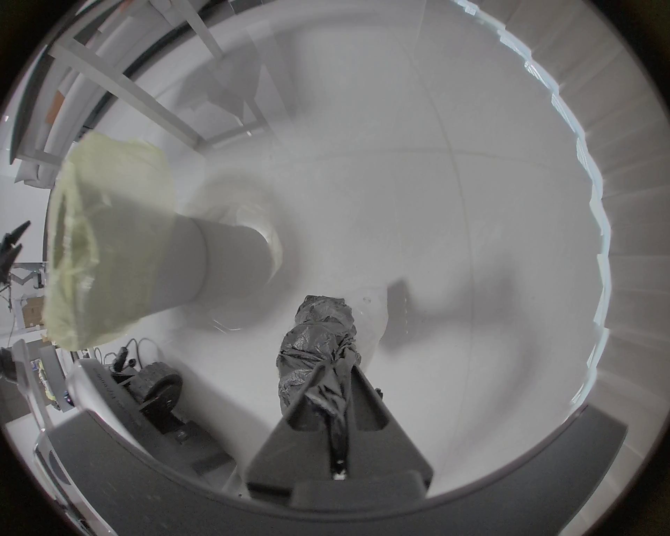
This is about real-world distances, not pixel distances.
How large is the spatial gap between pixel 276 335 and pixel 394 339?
7.68 inches

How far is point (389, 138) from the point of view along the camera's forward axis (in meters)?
0.261

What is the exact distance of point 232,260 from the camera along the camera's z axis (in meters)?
0.291

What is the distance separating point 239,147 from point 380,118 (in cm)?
26.7

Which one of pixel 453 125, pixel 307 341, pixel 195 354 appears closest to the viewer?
pixel 307 341

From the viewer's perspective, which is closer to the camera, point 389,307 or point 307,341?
point 307,341

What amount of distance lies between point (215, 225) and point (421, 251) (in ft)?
1.179

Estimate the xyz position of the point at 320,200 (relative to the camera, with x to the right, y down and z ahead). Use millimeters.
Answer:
(-22, -107, 274)

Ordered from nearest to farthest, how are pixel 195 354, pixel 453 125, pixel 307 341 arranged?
pixel 307 341, pixel 453 125, pixel 195 354

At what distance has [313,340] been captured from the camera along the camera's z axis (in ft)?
0.308

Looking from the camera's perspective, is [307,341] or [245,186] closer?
[307,341]

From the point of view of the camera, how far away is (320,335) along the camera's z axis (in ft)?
0.316

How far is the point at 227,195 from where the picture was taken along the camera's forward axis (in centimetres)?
28.8

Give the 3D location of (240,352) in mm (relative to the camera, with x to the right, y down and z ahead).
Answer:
(-174, 157, 296)

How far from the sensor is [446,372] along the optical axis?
0.268m

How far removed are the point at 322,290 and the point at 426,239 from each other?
18.1 cm

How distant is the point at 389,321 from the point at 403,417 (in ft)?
0.691

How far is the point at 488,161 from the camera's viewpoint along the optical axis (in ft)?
0.809

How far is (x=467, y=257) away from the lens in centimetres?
25.9

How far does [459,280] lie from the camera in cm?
26.2

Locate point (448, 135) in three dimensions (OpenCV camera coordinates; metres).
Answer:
(0.209, -0.243, 0.251)

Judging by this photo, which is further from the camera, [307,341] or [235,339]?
[235,339]

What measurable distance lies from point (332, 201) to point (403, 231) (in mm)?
120
